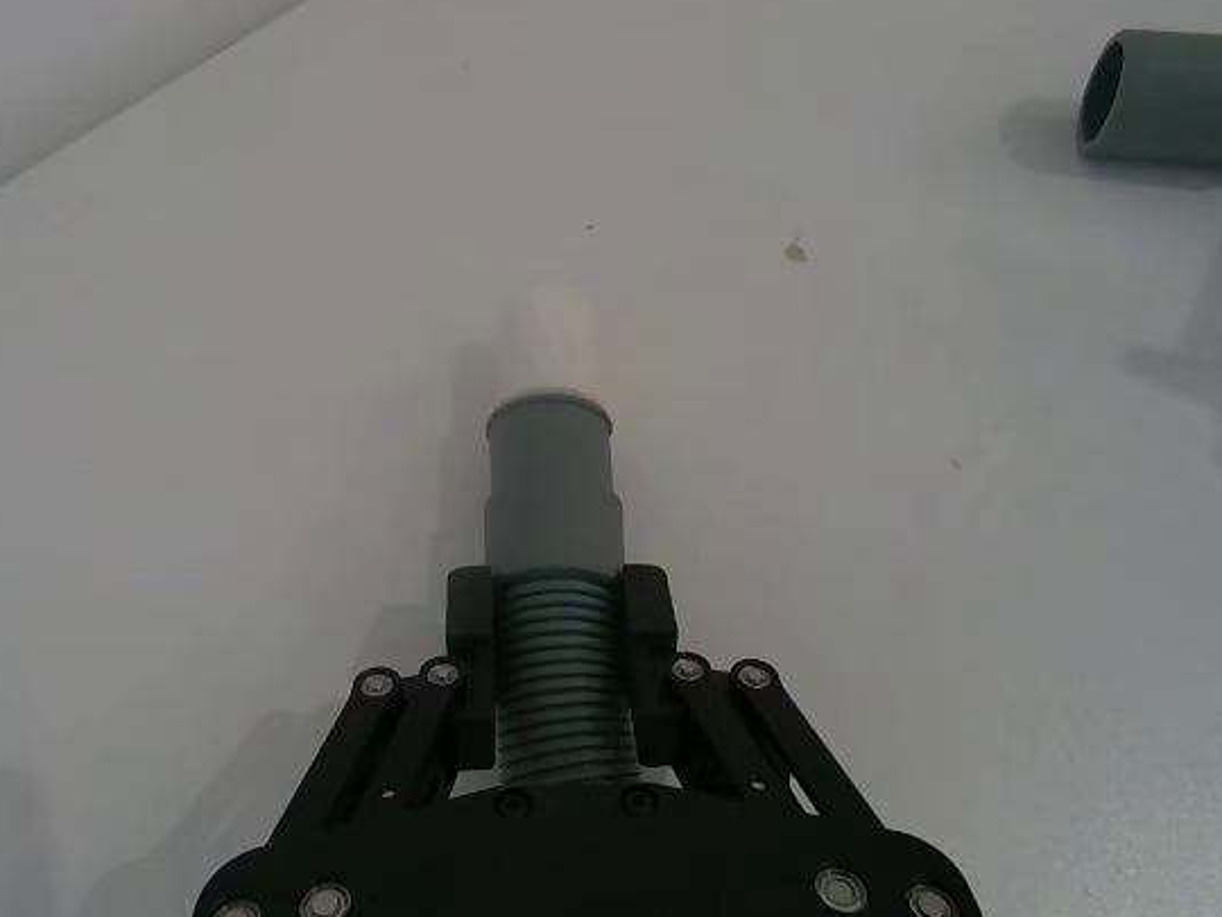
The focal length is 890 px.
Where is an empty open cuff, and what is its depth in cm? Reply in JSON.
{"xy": [1162, 100], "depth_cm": 20.9}
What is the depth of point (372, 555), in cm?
19.2
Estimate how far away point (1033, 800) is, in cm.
15.4
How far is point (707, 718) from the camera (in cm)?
13.2
